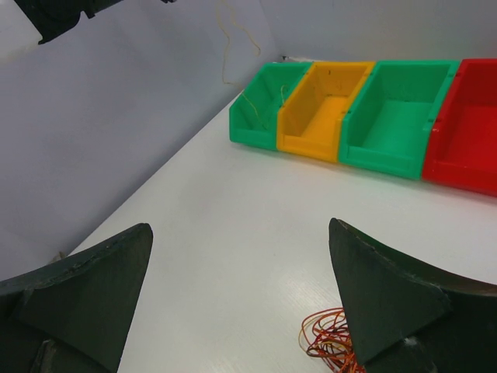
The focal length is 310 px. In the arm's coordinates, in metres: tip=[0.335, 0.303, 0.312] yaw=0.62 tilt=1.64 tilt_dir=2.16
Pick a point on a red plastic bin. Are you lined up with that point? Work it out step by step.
Red plastic bin: pixel (461, 153)
Spot straight below the gripper: (345, 363)
Gap right in the image ≈ 0.216 m
Gap up in the image ≈ 0.241 m
Image right, in the arm's axes = (cos(yaw), sin(yaw)) = (cos(0.62), sin(0.62)) = (0.814, 0.581)
Image up, in the arm's axes = (-sin(yaw), cos(yaw)) = (-0.581, 0.814)
Move = gap right × image right + gap up × image up = 0.216 × (0.814, 0.581) + 0.241 × (-0.581, 0.814) = (0.036, 0.322) m
Target = tip + move = (0.335, 0.303) + (0.036, 0.322) = (0.371, 0.625) m
Length of the move = √(0.036² + 0.322²) = 0.324 m
Lined up (within 0.02 m)? 0.324 ≥ 0.02, so no
